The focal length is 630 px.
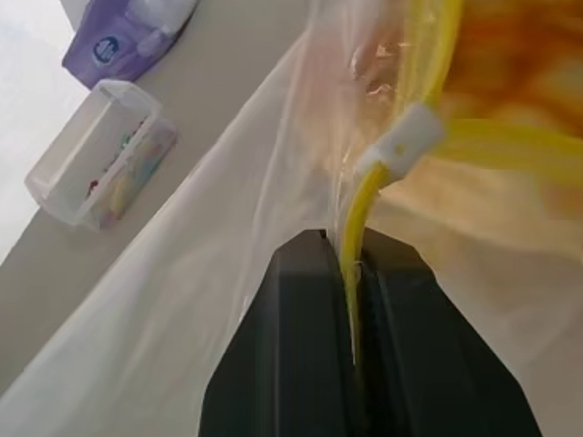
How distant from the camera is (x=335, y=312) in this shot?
71 millimetres

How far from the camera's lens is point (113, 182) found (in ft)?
1.34

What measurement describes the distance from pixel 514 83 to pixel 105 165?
0.40 meters

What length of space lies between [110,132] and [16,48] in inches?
14.72

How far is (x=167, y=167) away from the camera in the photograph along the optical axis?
410 millimetres

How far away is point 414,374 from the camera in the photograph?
0.214ft

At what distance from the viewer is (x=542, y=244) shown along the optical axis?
0.15m

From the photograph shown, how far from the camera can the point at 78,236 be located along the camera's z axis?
0.46 meters

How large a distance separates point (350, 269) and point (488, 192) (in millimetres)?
78

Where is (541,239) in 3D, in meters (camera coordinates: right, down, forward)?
(0.060, 0.005, 0.152)

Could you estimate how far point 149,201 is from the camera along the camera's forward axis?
0.39m

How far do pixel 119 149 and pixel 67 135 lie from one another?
0.140 feet

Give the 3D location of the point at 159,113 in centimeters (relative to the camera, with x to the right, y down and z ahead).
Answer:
(-8.9, -7.1, 41.5)

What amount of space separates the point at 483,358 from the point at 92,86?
619 millimetres

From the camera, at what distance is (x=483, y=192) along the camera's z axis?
14.8 cm

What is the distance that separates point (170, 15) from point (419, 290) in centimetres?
55.2

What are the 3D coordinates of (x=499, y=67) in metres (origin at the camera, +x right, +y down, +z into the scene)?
(0.045, -0.033, 0.134)

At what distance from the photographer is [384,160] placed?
0.274 ft
